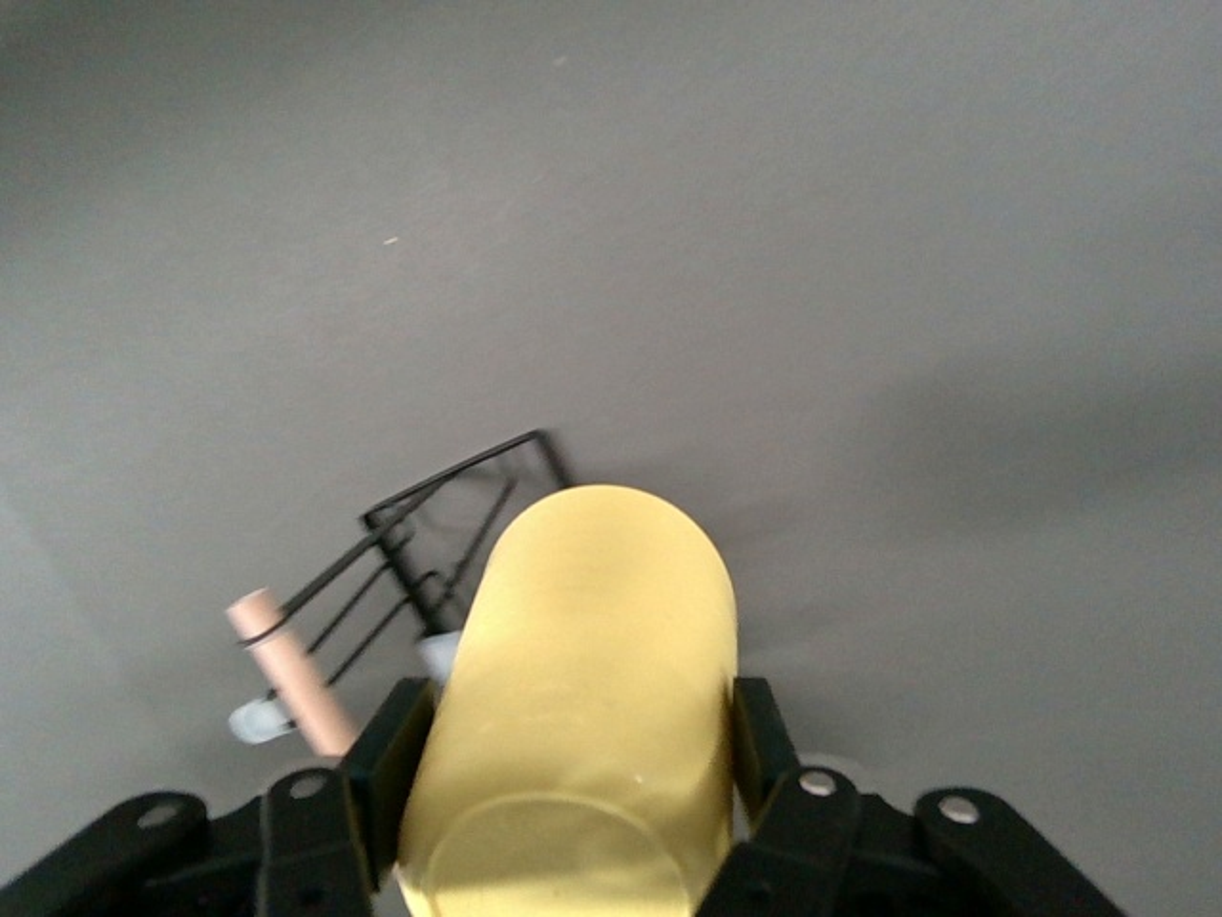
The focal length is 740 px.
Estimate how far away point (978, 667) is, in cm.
40.7
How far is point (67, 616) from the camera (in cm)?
53.6
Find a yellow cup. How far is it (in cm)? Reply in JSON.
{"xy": [569, 793], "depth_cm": 10.7}
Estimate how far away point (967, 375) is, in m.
0.360
